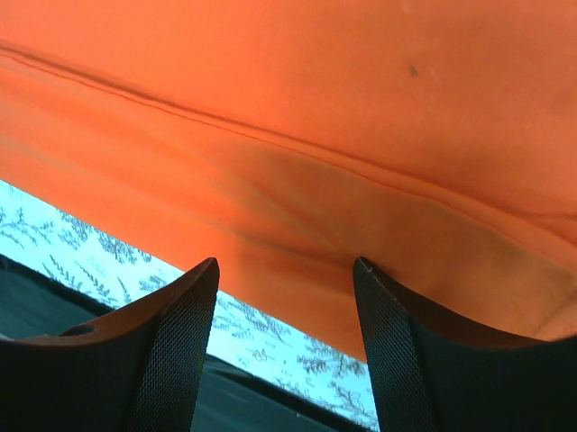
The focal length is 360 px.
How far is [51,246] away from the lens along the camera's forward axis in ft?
0.856

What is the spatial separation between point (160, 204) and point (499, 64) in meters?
0.153

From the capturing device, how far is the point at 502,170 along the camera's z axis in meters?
0.108

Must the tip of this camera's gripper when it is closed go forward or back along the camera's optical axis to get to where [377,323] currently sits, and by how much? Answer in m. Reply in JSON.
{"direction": "back", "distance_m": 0.038}

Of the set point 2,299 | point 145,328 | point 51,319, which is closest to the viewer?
point 145,328

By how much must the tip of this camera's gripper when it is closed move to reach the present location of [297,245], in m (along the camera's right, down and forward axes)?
(0.005, -0.008, 0.004)

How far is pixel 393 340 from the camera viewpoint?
0.094 metres

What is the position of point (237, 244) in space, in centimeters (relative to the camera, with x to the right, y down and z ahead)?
(-2.4, 1.2, 16.8)

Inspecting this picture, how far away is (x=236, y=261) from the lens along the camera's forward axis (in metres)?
0.173

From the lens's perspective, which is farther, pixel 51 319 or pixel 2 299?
pixel 2 299

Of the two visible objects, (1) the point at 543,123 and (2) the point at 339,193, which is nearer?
(1) the point at 543,123

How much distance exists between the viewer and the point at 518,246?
11.5cm

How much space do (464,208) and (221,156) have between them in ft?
0.317

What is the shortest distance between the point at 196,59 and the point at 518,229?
0.426 ft

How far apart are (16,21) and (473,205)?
0.718 feet

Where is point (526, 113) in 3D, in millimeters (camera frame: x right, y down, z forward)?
(67, -30, 99)

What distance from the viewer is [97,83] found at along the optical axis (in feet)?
0.538

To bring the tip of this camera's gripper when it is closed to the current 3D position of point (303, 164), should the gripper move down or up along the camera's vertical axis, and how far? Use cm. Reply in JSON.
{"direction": "up", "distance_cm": 4.0}

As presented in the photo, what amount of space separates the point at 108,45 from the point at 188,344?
0.430 feet

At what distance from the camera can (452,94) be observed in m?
0.105

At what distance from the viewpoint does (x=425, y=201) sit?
0.122 meters

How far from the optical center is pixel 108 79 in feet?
0.527

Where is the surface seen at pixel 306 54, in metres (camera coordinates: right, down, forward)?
(0.006, -0.055, 0.118)

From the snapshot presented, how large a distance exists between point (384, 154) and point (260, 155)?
0.161 feet

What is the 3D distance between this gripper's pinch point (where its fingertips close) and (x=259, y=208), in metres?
0.027

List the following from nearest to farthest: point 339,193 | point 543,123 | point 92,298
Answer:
point 543,123 → point 339,193 → point 92,298
